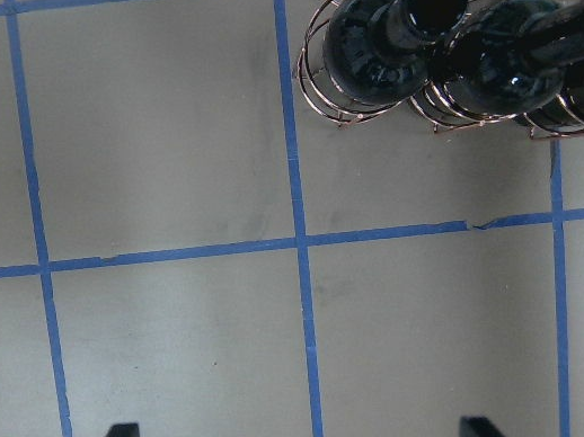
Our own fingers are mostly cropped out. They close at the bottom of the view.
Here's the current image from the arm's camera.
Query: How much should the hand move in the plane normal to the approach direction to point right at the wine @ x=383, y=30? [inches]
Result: 2.2 in right, 6.2 in up
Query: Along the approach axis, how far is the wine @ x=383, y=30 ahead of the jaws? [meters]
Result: 0.133 m
